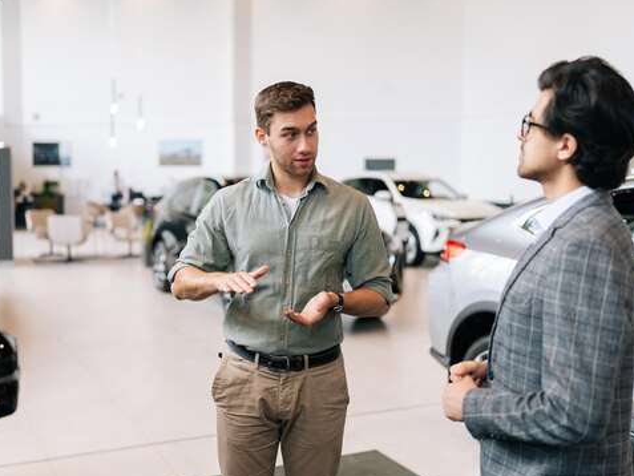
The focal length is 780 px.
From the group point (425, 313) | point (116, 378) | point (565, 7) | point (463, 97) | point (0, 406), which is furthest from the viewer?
point (463, 97)

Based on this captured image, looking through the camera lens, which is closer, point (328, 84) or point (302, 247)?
point (302, 247)

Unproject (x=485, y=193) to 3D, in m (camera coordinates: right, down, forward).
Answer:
(4.16, -1.10, 19.57)

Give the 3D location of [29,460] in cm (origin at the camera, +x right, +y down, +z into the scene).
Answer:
(-151, 117, 403)

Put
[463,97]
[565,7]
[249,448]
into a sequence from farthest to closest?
[463,97] > [565,7] > [249,448]

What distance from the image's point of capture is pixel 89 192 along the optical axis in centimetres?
2236

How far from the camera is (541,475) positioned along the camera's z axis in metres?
1.49

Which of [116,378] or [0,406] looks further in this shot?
[116,378]

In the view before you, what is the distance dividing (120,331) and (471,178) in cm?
1429

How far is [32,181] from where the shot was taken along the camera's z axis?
2198 cm

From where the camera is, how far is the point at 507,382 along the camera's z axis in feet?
5.04

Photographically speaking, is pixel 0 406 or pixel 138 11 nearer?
pixel 0 406

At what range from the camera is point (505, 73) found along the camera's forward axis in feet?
61.6

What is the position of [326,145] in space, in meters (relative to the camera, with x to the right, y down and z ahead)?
(0.24, -2.46, 20.92)

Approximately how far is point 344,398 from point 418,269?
1007cm

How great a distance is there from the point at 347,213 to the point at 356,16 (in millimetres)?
19096

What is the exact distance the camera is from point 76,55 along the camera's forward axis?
2187cm

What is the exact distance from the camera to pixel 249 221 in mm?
2416

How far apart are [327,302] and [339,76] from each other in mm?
19033

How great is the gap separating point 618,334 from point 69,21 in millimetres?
22617

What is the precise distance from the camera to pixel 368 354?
660 cm

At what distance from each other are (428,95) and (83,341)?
15.2m

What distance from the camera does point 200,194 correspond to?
31.0ft
